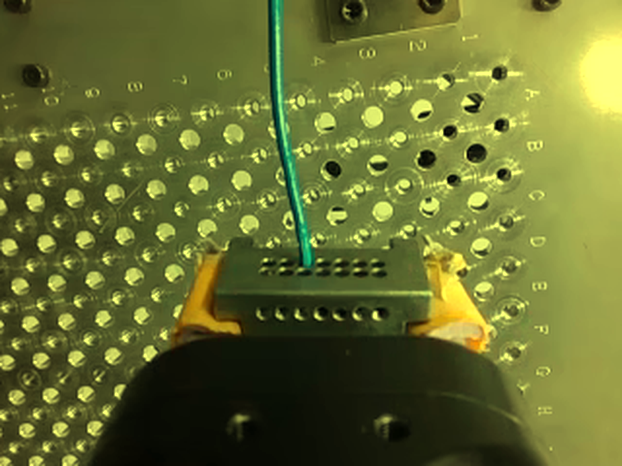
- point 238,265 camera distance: 12 cm
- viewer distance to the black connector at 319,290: 11 cm
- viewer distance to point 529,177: 26 cm
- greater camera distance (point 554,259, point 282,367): point 554,259
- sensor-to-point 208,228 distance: 27 cm
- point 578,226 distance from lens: 26 cm
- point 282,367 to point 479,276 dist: 21 cm
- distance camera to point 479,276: 27 cm
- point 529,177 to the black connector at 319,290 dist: 18 cm
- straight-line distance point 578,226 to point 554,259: 2 cm
